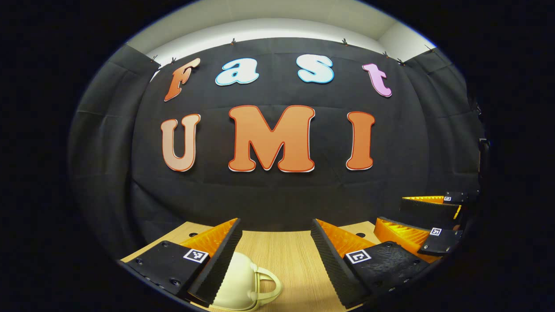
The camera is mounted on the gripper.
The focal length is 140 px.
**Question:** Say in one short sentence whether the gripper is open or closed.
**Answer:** The gripper is open.

**Question:** What depth does the camera see the black cloth wall seen at (278, 196) at? In centimetres, please.
**Answer:** 63.4cm

**Question:** What's the distance from my viewpoint to the point at (376, 192)? In centimetres, please.
**Answer:** 60.5cm

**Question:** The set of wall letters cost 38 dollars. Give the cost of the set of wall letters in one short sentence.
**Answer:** The set of wall letters cost 38 dollars.

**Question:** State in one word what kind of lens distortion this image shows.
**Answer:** Fisheye

**Question:** Depth estimate for the point at (296, 189), please. In centimetres, please.
**Answer:** 62.8cm

**Question:** From the viewpoint of this shot, is the point at (307, 84) under 30cm away?
**Answer:** Nope

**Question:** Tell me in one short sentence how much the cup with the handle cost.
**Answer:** I can't tell what the cup cost from a photo.

